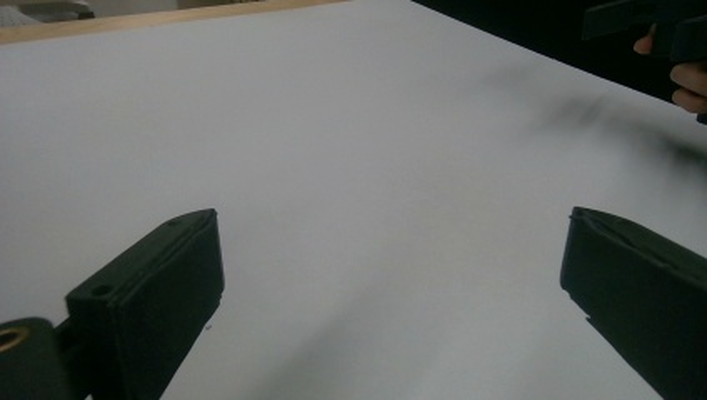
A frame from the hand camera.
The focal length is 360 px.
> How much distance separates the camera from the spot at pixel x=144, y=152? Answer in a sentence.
The depth is 22.0 cm.
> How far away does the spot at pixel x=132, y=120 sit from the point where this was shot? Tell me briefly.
Approximately 24.2 cm.
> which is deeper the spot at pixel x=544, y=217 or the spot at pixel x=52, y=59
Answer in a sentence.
The spot at pixel x=52, y=59 is the more distant one.
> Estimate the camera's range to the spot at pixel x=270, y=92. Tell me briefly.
Roughly 29.8 cm.
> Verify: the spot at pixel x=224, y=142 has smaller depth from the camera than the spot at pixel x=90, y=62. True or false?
true
